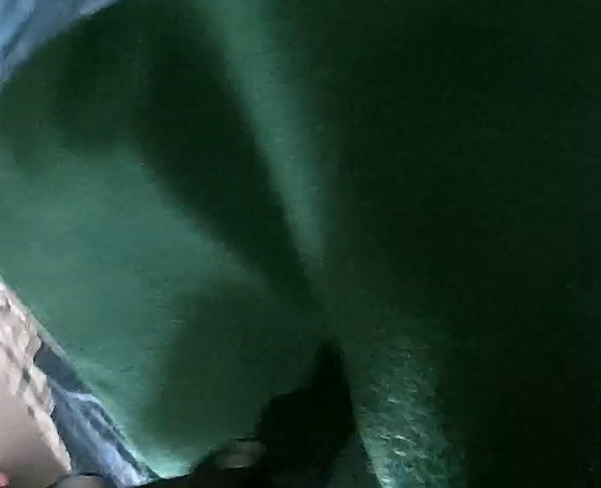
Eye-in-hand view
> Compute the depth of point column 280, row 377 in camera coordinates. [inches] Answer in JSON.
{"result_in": 5.1}
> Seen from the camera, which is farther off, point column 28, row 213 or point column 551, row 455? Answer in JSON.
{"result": "point column 28, row 213"}
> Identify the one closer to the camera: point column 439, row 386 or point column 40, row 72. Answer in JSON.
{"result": "point column 439, row 386"}
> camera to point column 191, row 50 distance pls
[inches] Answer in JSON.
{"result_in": 4.7}
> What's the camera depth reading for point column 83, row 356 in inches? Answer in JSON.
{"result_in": 6.6}
